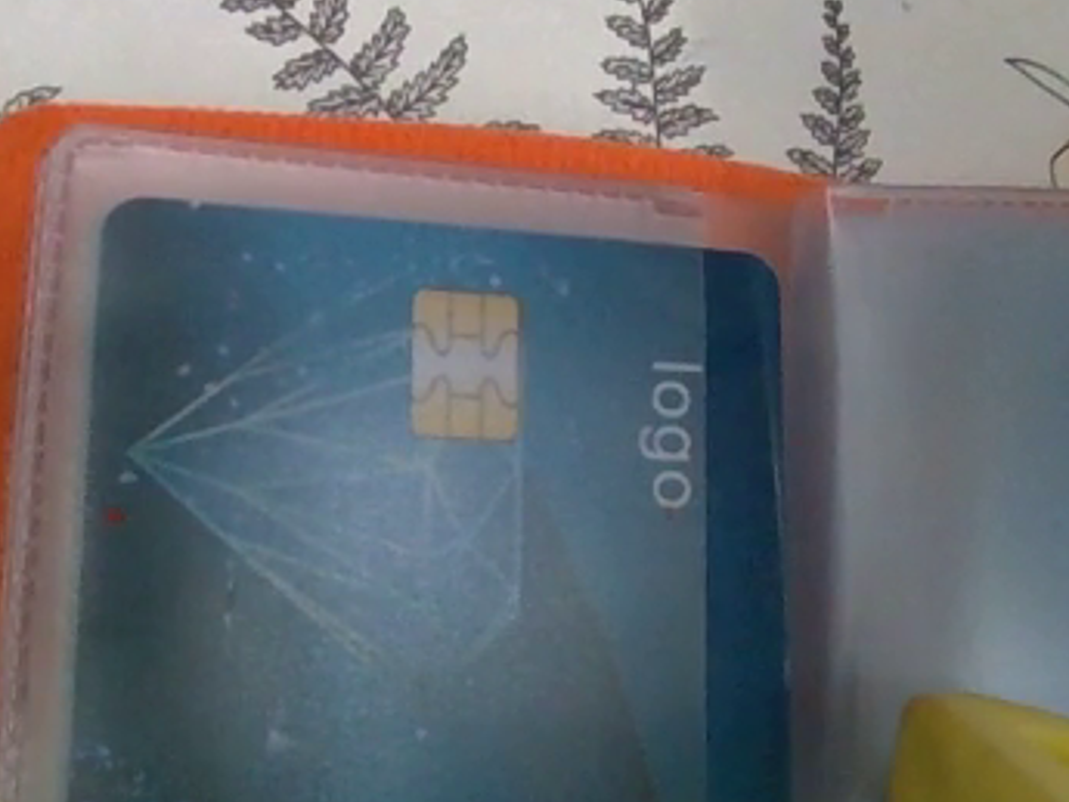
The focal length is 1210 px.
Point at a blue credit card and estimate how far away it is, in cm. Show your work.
Pixel: (426, 794)
Edges: (79, 633), (782, 633)
Size in pixels = 782 - 79 = 703 px
Actual size ~ 5.2 cm
Depth = focal length * actual size / size in pixels = 1210 * 5.2 / 703 = 9.0 cm
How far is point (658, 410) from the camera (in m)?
0.092
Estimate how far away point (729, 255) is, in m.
0.095
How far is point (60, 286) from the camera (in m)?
0.083
